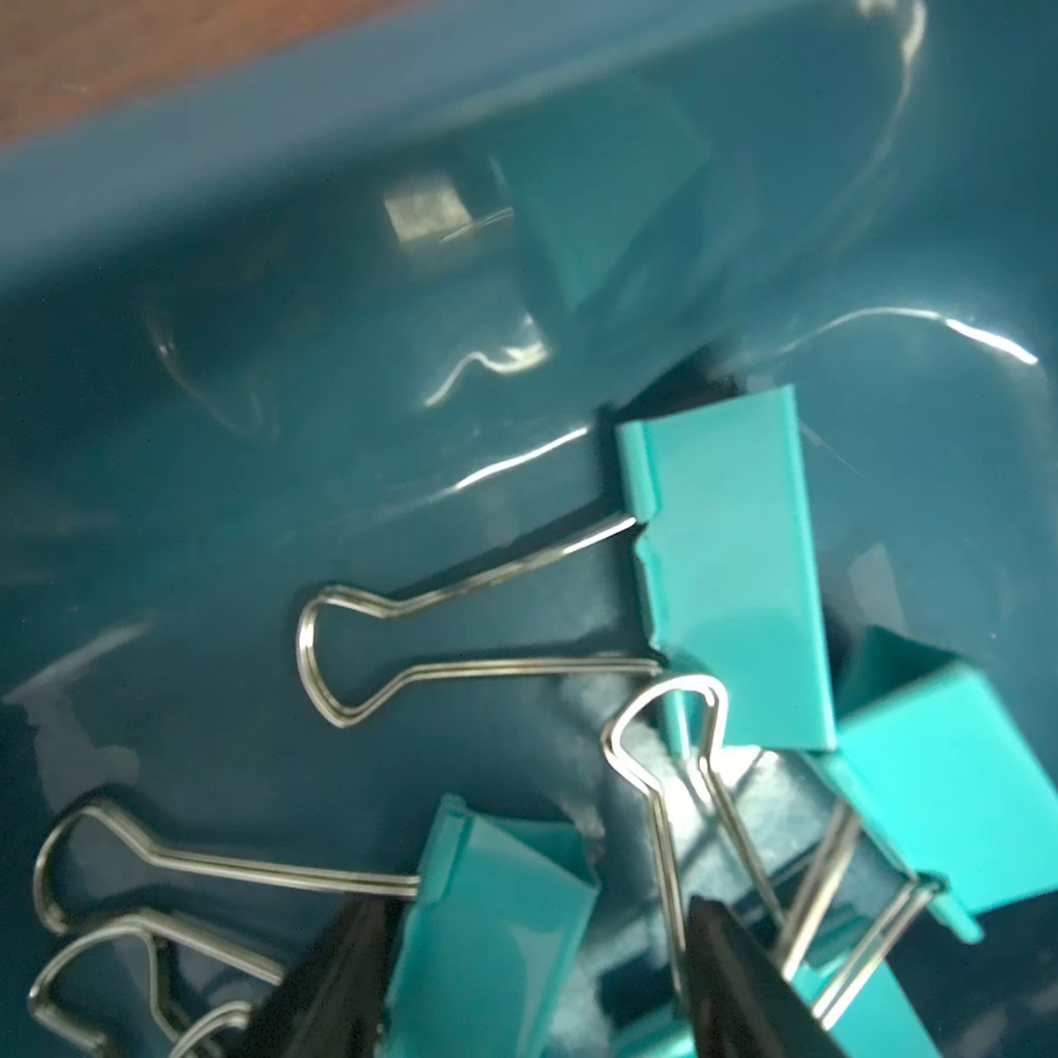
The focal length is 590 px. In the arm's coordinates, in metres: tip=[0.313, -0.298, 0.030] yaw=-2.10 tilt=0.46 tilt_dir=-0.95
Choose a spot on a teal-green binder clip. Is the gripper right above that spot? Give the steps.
Teal-green binder clip: at (495, 924)
Spot straight below the gripper: (527, 902)
Gap right in the image ≈ -0.007 m
Gap up in the image ≈ 0.004 m
Image right, in the arm's axes = (cos(yaw), sin(yaw)) = (cos(-2.10), sin(-2.10)) = (-0.505, -0.863)
Image up, in the arm's axes = (-sin(yaw), cos(yaw)) = (0.863, -0.505)
Move = gap right × image right + gap up × image up = -0.007 × (-0.505, -0.863) + 0.004 × (0.863, -0.505) = (0.007, 0.004) m
New position = tip + move = (0.313, -0.298) + (0.007, 0.004) = (0.320, -0.294) m
Length of the move = √(0.007² + 0.004²) = 0.008 m
Lined up (within 0.02 m)? 0.008 < 0.02, so yes
